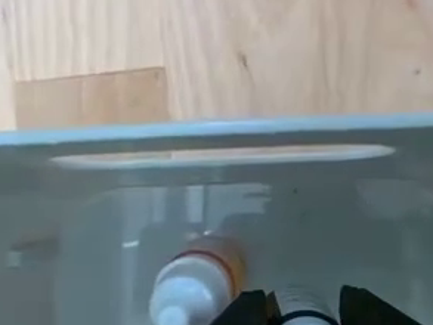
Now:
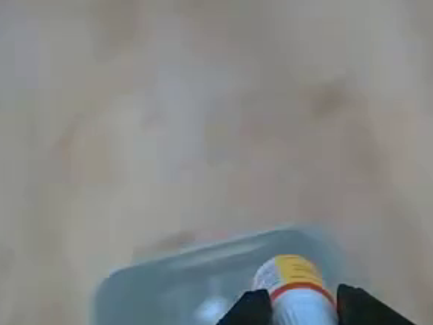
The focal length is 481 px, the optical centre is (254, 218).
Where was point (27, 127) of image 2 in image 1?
out of view
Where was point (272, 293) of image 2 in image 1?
on the gripper
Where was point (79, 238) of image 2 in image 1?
out of view
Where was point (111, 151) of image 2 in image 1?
out of view
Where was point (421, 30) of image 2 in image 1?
out of view
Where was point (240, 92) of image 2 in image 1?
out of view
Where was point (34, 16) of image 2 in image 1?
out of view
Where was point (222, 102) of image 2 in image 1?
out of view
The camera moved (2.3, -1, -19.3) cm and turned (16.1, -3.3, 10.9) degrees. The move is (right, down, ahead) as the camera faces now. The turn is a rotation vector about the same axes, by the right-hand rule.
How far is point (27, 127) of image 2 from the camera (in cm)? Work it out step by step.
Same point in image 1: out of view, so can't triangulate
Depth by eye ≈ 37.2 cm
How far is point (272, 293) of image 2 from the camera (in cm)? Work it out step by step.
Same point in image 1: it moves with the camera, so can't triangulate
Depth by eye ≈ 10.3 cm
